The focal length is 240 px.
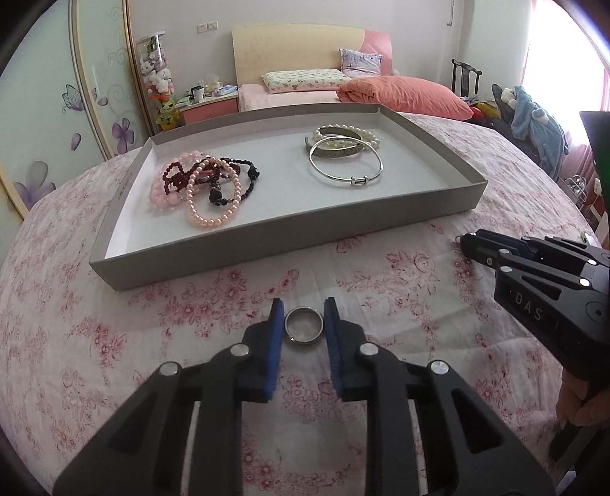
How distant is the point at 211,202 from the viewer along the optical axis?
0.591 feet

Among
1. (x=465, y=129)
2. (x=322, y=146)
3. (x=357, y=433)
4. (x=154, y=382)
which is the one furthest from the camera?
(x=465, y=129)

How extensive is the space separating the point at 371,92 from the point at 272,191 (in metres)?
1.066

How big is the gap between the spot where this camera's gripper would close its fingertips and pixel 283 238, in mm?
43

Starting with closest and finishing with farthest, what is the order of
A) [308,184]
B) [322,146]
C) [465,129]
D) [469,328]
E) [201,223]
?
[469,328] → [201,223] → [308,184] → [322,146] → [465,129]

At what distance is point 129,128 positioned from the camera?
4.023 feet

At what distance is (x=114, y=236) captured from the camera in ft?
0.459

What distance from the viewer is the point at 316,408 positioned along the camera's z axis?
3.70 inches

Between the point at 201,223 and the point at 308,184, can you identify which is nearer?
the point at 201,223

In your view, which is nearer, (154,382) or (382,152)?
(154,382)

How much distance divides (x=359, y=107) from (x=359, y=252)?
242 millimetres

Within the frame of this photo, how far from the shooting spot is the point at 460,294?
5.13 inches

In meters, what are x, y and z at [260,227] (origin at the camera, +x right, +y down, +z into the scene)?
(-0.024, -0.011, 0.125)

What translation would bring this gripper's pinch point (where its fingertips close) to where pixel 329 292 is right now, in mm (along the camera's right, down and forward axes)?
(15, -10, 5)

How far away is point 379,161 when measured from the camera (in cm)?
21.0

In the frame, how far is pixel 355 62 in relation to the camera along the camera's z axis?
1530 millimetres

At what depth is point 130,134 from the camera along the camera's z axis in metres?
1.249

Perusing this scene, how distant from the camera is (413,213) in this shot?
15.7cm

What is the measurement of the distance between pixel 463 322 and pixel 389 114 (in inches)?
11.03

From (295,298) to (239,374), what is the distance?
0.067m

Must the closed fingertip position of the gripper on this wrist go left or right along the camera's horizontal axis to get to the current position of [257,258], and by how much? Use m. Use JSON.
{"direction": "left", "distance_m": 0.029}

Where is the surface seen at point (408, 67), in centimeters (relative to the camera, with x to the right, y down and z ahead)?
(113.7, -197.7, 178.6)

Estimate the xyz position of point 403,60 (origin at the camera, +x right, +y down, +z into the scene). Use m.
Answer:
(1.065, -2.013, 1.715)

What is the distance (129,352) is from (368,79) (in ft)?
4.633

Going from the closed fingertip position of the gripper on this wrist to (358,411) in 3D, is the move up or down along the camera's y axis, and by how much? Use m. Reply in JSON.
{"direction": "down", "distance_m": 0.044}

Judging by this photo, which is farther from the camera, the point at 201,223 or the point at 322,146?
the point at 322,146

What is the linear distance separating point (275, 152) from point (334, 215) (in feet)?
0.464
